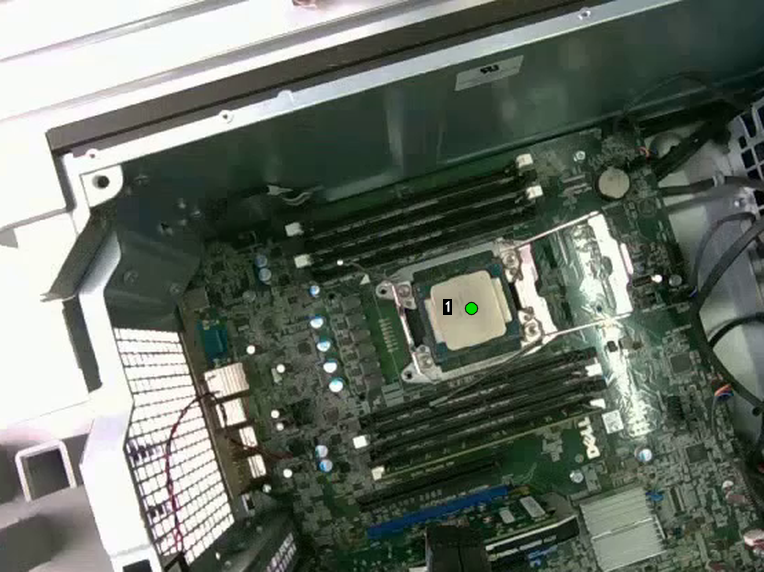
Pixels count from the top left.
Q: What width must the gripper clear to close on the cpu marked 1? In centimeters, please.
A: Approximately 5 centimeters.
